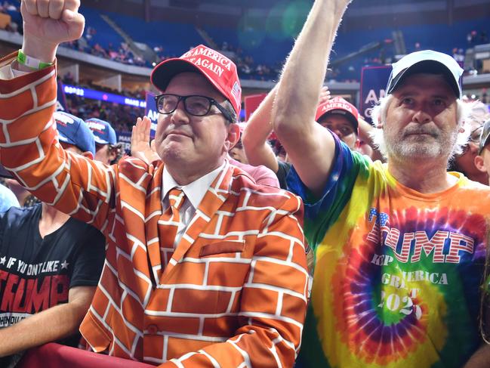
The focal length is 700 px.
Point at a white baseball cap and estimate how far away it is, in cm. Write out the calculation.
Position in the image: (427, 67)
Edges: (392, 68), (463, 70)
Apparent span = √((463 − 392)² + (70 − 68)²) = 71 px
Actual span ≈ 16.2 cm
Depth = focal length × actual span / apparent span = 700 × 16.2 / 71 = 159.7 cm
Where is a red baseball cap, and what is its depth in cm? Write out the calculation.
Position in the image: (206, 68)
Edges: (160, 63), (239, 81)
Apparent span = √((239 − 160)² + (81 − 63)²) = 81 px
Actual span ≈ 18.9 cm
Depth = focal length × actual span / apparent span = 700 × 18.9 / 81 = 163.3 cm
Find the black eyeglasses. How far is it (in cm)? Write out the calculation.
Position in the image: (189, 105)
Edges: (155, 100), (229, 112)
Apparent span = √((229 − 155)² + (112 − 100)²) = 75 px
Actual span ≈ 17.1 cm
Depth = focal length × actual span / apparent span = 700 × 17.1 / 75 = 159.6 cm
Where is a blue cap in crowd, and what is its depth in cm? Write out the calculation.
Position in the image: (74, 131)
Edges: (54, 112), (94, 151)
Apparent span = √((94 − 54)² + (151 − 112)²) = 56 px
Actual span ≈ 15.3 cm
Depth = focal length × actual span / apparent span = 700 × 15.3 / 56 = 191.2 cm
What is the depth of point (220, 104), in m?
1.608
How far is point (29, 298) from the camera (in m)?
1.625
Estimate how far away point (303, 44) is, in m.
1.461
